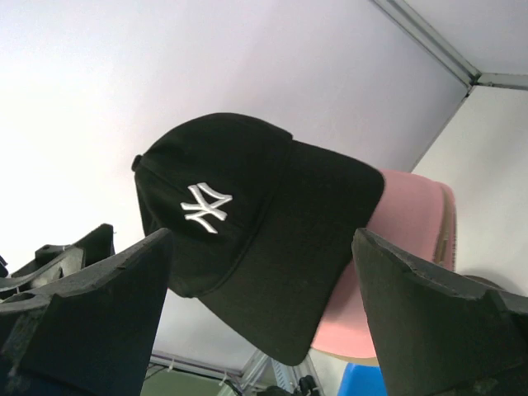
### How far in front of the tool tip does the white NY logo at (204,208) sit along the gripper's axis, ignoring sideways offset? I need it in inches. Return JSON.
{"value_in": 2.2}

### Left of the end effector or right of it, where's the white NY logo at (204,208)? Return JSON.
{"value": "left"}

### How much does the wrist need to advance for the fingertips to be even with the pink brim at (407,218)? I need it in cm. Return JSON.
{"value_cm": 4.4}

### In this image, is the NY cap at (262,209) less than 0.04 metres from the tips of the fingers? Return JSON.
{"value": false}

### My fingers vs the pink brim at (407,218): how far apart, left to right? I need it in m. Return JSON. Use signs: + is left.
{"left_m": -0.098}

